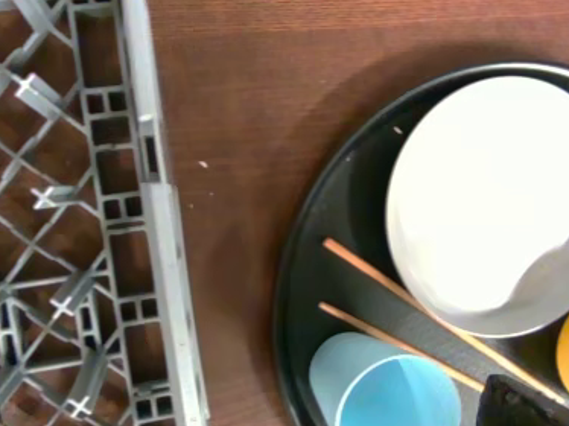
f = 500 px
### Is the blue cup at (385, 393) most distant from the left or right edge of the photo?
left

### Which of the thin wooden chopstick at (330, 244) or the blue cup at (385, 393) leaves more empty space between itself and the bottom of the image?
the thin wooden chopstick

